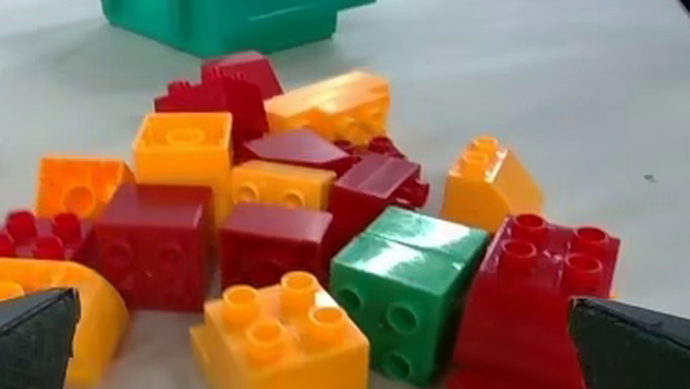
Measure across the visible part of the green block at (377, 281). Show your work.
Actual span ~ 3.4 cm
Opposite edges: (332, 264), (458, 311)
Span in pixels = sqrt((458 - 332)**2 + (311 - 264)**2) = 134 px
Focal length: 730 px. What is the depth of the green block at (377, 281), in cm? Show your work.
Depth = focal length * actual span / span in pixels = 730 * 3.4 / 134 = 18.5 cm
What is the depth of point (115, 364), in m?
0.207
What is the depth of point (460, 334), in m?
0.178
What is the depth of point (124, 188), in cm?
22.7
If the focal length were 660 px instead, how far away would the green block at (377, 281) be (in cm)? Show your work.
Depth = focal length * actual span / span in pixels = 660 * 3.4 / 134 = 16.7 cm
